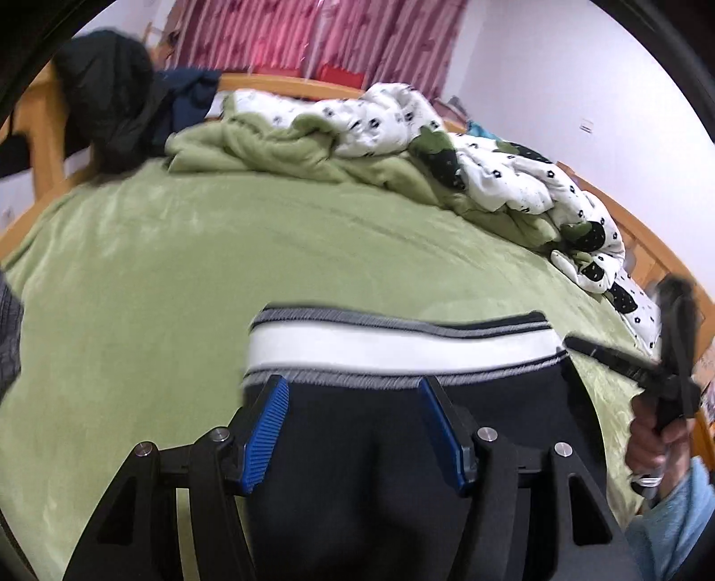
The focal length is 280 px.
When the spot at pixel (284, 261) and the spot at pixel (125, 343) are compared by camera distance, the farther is the spot at pixel (284, 261).
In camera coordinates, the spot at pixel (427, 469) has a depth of 14cm.
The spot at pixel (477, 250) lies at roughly 53cm from the camera.
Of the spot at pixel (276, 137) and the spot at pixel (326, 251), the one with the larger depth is the spot at pixel (276, 137).
